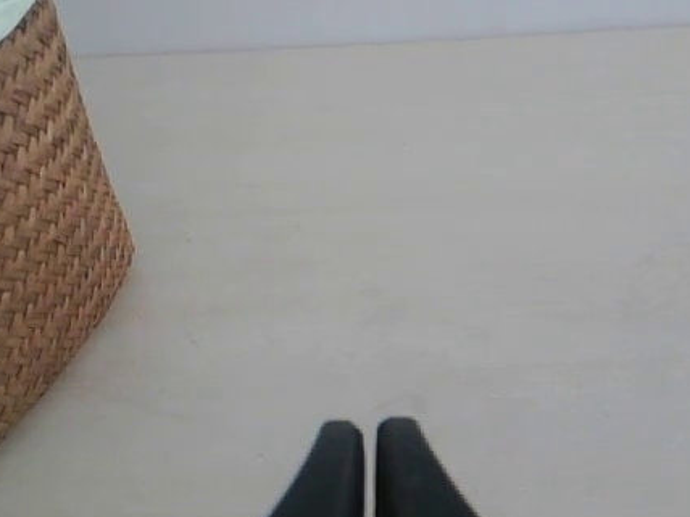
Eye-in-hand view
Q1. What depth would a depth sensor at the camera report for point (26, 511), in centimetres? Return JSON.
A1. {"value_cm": 32.4}

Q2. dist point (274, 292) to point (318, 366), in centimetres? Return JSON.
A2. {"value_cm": 6.1}

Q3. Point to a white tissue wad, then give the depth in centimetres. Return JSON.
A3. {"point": null, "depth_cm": null}

